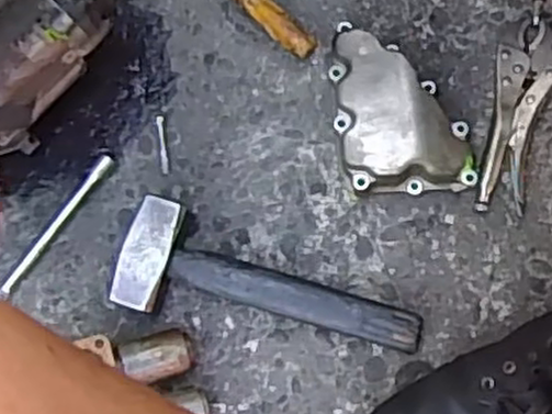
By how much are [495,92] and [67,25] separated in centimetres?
35.4

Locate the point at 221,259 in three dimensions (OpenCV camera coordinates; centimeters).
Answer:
(-4.4, 4.3, 65.7)

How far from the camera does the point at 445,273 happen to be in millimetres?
651

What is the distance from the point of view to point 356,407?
0.64 meters

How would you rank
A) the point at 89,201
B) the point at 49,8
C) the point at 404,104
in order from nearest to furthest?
the point at 49,8 < the point at 404,104 < the point at 89,201

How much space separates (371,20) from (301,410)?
1.122ft

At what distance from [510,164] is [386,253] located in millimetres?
129

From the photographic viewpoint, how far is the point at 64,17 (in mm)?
548

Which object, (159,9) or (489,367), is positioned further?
(159,9)

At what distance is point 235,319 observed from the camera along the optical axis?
0.67 m

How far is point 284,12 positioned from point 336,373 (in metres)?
0.31

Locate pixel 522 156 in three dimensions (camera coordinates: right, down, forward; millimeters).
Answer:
(209, -43, 658)

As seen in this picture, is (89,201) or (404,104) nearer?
(404,104)

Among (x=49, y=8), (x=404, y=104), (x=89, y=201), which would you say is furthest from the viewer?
(x=89, y=201)

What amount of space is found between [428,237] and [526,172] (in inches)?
3.91

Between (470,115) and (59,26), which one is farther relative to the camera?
(470,115)

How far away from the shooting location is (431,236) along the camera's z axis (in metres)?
0.66

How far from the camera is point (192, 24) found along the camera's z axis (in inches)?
28.42

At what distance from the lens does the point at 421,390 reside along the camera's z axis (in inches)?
23.39

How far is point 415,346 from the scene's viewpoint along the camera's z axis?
24.69 inches

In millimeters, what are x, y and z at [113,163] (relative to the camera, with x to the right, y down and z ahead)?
(-139, -38, 700)

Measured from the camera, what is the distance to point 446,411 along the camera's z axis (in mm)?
565

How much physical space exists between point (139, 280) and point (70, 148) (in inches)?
5.75
